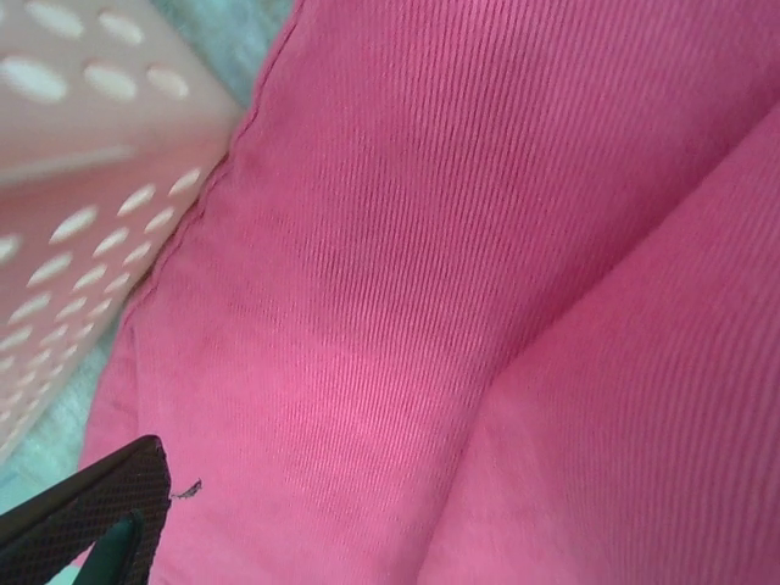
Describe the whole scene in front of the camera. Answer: A ribbed pink cloth fills most of the view, with a soft crease running across it. A pale pink plastic container with rows of holes stands at the upper left, and a dark textured gripper finger reaches in from the lower left.
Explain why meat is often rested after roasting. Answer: Resting lets the juices settle back through the meat, so less is lost when it is carved.
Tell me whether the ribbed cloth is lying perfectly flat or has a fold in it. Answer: It has a fold running diagonally through it.
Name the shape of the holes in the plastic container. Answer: Oval
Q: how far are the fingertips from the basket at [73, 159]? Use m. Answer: 0.078 meters
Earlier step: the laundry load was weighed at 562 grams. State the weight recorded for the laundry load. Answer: 562 grams
